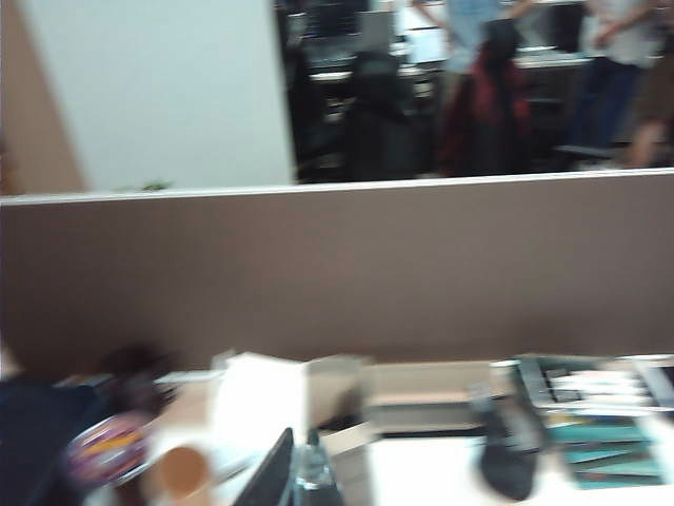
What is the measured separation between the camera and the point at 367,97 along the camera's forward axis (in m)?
1.505

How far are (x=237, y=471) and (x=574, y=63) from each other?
8.239 ft

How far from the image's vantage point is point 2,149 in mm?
1150

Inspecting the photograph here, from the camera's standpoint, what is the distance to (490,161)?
155.6 centimetres

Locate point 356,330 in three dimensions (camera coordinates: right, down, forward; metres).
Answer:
(0.017, 0.120, 0.754)

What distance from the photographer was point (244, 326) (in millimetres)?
747

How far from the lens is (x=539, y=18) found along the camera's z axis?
2367mm

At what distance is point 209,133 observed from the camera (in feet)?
4.819

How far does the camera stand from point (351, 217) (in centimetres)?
64.8

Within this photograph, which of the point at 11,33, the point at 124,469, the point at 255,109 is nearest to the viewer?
the point at 124,469

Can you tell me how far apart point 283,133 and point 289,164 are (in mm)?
106

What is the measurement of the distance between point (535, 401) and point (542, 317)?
0.484 ft

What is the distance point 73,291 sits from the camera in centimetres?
70.6

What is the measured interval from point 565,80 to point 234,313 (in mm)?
2389

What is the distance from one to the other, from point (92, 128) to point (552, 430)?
1.404m

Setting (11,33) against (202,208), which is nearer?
(202,208)

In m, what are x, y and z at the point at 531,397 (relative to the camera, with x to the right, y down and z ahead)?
(0.248, 0.192, 0.643)

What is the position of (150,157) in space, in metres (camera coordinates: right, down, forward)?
(-0.602, -0.297, 1.476)

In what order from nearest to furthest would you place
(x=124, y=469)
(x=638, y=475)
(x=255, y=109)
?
(x=124, y=469)
(x=638, y=475)
(x=255, y=109)

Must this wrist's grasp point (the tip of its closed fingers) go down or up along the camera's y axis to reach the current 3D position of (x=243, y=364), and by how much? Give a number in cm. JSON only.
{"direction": "down", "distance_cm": 9.4}

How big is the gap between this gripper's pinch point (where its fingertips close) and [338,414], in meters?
0.528

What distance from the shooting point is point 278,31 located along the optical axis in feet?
4.517

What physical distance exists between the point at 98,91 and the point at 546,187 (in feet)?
4.133

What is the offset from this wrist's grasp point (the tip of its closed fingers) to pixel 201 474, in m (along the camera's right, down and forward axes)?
(-0.161, 0.223, 0.474)

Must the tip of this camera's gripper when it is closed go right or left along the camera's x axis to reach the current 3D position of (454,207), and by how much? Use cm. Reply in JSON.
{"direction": "right", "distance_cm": 15.5}

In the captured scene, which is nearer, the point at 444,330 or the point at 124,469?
the point at 124,469

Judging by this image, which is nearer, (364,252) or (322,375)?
(322,375)
